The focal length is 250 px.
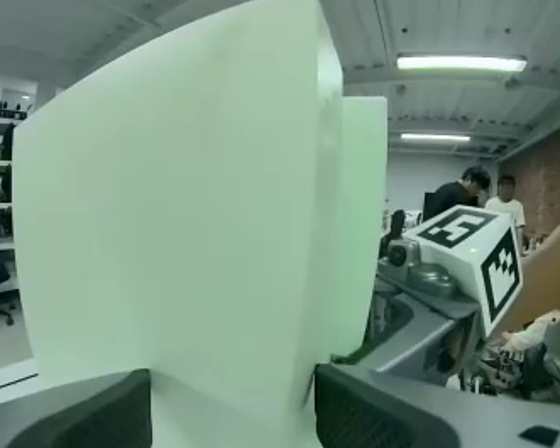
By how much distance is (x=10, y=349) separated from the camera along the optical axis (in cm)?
103.4

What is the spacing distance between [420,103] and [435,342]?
503.0 cm

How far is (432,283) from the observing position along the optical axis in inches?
6.62

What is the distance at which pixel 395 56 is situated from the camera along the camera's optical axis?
107.68 inches

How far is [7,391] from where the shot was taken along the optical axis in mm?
180

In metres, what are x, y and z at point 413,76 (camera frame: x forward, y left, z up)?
(2.901, -1.698, 1.815)

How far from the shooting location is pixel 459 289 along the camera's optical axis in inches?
6.42

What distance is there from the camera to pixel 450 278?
16.6cm

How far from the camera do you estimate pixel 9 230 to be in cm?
165.0

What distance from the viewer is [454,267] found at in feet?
0.55

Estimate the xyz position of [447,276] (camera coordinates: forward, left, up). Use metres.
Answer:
(0.167, -0.118, -0.034)

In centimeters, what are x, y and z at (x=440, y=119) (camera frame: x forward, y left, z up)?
(457.0, -313.1, 202.2)

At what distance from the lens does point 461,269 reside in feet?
0.53
